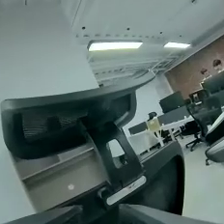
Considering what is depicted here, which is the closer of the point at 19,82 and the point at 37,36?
the point at 19,82

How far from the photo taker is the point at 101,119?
0.840ft

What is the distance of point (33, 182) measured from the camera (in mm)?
865

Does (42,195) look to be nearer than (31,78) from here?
Yes

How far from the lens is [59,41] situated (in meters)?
1.42

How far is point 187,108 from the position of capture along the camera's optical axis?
2.13 metres

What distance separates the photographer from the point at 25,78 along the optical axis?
112.3 cm

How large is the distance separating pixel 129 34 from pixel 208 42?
3157 mm

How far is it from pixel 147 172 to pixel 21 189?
940mm

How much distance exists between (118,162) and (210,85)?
2.23 meters

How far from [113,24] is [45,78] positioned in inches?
80.09

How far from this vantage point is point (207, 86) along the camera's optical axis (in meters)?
2.37

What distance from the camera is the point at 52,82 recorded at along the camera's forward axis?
1.23 metres

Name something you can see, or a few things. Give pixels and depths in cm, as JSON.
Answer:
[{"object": "chair", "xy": [67, 123], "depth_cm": 24.8}]

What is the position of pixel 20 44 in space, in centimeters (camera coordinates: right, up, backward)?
(-83.9, 66.4, -120.7)

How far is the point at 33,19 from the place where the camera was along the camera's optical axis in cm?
137.1

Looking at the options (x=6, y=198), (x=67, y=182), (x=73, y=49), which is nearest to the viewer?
(x=6, y=198)

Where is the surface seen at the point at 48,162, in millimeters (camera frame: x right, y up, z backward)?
(-459, -359, -952)
